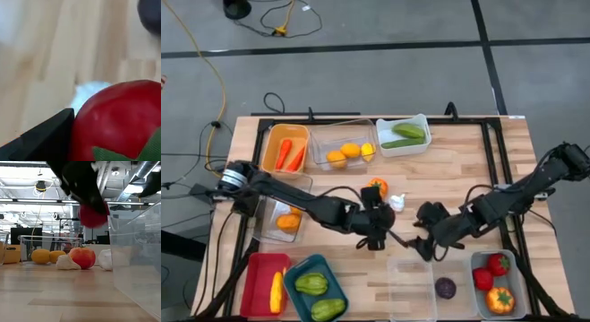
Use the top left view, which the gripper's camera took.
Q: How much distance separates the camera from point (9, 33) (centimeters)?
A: It's 39.1 cm away.
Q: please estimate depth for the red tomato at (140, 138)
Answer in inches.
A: Depth: 2.9 in.
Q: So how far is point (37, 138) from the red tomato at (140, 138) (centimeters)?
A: Estimated: 3.5 cm.
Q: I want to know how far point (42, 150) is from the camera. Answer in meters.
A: I'd say 0.074 m.
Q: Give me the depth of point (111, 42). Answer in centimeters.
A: It's about 28.9 cm away.
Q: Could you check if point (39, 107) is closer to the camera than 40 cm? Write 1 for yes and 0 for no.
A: 1
